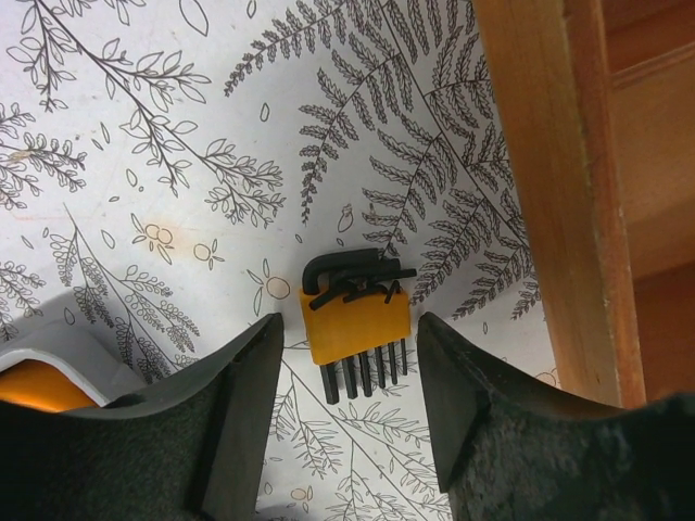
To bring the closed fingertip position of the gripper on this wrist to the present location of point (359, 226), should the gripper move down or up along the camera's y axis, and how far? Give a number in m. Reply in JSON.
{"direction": "up", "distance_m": 0.031}

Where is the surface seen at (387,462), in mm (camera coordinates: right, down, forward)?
(15, 85, 183)

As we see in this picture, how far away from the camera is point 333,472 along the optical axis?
18.5 centimetres

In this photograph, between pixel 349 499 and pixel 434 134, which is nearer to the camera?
pixel 434 134

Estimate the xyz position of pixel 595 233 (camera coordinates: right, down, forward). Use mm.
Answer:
(49, -6, 85)

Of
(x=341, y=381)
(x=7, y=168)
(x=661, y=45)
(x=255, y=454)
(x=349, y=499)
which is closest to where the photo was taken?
(x=661, y=45)

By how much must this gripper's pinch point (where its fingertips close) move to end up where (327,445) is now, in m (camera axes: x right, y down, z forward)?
(-0.009, 0.057, 0.029)

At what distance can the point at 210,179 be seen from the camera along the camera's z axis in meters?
0.129

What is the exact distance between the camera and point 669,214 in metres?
0.129

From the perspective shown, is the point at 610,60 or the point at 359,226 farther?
the point at 359,226

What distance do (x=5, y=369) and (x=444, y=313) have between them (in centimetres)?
14.8

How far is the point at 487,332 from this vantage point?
0.153 meters

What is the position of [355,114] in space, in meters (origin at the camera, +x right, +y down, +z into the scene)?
(0.001, -0.043, 0.120)

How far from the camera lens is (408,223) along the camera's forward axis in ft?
0.442

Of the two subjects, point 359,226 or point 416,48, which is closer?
point 416,48

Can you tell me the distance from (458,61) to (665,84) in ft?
0.183

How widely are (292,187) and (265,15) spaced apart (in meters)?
0.046

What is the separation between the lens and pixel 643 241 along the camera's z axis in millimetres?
133

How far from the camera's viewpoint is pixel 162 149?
125 millimetres

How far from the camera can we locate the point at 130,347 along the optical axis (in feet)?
0.513

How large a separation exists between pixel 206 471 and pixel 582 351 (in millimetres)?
103

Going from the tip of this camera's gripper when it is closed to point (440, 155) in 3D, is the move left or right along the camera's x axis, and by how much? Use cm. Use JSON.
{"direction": "right", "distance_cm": 2.7}

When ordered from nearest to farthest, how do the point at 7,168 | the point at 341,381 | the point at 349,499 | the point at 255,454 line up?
the point at 255,454 < the point at 7,168 < the point at 341,381 < the point at 349,499

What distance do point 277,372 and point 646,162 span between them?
12.6 cm

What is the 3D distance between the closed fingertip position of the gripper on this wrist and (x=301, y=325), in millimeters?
17

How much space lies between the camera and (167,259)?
14.0cm
